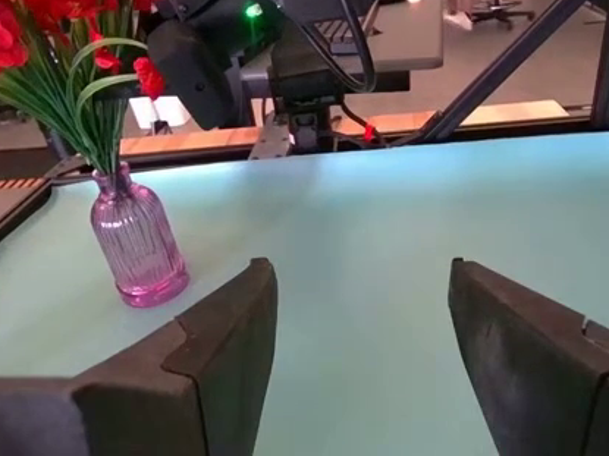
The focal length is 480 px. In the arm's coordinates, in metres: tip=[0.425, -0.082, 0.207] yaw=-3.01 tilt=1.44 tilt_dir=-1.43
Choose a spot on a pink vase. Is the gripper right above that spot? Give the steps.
Pink vase: pixel (137, 245)
Going straight down, the gripper lands: below the image
Offset right in the image ≈ -0.179 m
Offset up in the image ≈ 0.247 m
Image right, in the arm's axes = (cos(yaw), sin(yaw)) = (cos(-3.01), sin(-3.01)) = (-0.991, -0.131)
Image up, in the arm's axes = (-sin(yaw), cos(yaw)) = (0.131, -0.991)
Move = offset right · image right + offset up · image up = -0.179 · (-0.991, -0.131) + 0.247 · (0.131, -0.991) = (0.210, -0.221) m
New position = tip + move = (0.425, -0.082) + (0.210, -0.221) = (0.635, -0.303) m
Length of the move = √(0.210² + (-0.221)²) = 0.305 m
Lined up (within 0.02 m)? 0.305 ≥ 0.02, so no
